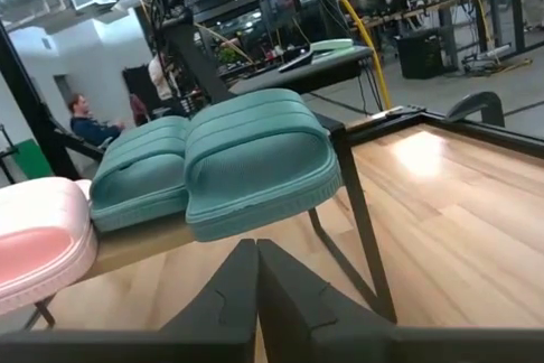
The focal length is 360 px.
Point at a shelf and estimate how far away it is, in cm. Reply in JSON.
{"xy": [140, 248], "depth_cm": 26.7}
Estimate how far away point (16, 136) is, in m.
5.57
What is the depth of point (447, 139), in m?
0.63
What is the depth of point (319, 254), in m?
0.44
